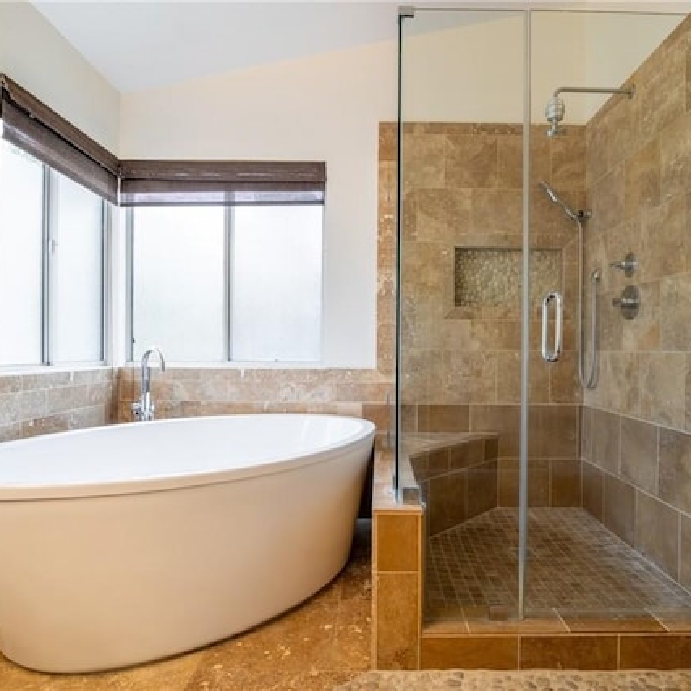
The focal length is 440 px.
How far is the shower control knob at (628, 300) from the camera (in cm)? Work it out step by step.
Edges: (617, 311), (639, 290)
Physical size ≈ 14.2 cm
Size in pixels = √((639 − 617)² + (311 − 290)²) = 30 px
Distance from the camera = focal length × physical size ÷ size in pixels = 440 × 14.2 ÷ 30 = 208.3 cm
